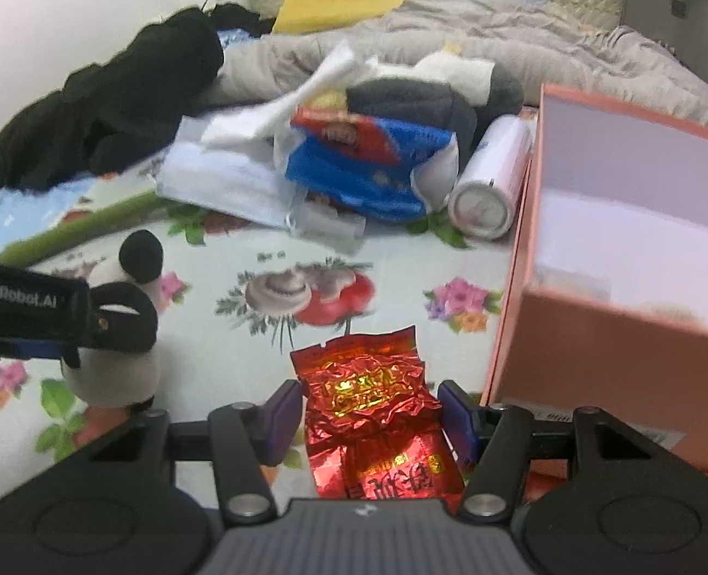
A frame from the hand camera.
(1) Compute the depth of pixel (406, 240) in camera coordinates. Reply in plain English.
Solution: 351 mm, roughly.
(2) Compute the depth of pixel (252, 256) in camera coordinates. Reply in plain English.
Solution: 351 mm, roughly.
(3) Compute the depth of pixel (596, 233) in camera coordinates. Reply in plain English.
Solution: 336 mm, roughly.
